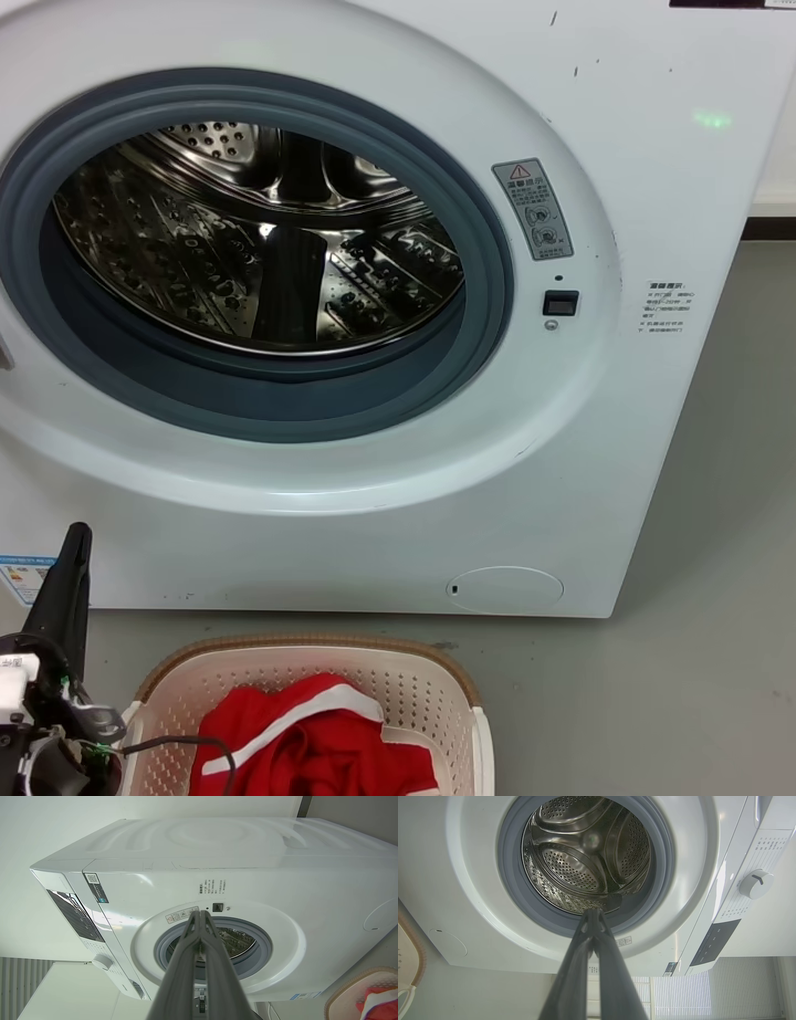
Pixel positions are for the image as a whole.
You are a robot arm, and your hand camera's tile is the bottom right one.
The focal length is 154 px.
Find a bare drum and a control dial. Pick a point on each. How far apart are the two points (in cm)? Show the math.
Bare drum: at (584, 858), depth ≈ 68.6 cm
Control dial: at (755, 884), depth ≈ 27.1 cm
Difference in the image plane ≈ 38.5 cm
Depth difference = 68.6 − 27.1 = 41.5 cm
Total distance = √(difference in the image plane² + depth difference²) = √(38.5² + 41.5²) = 56.6 cm
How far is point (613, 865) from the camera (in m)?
0.70
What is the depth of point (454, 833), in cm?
26.8
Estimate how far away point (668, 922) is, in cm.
36.0
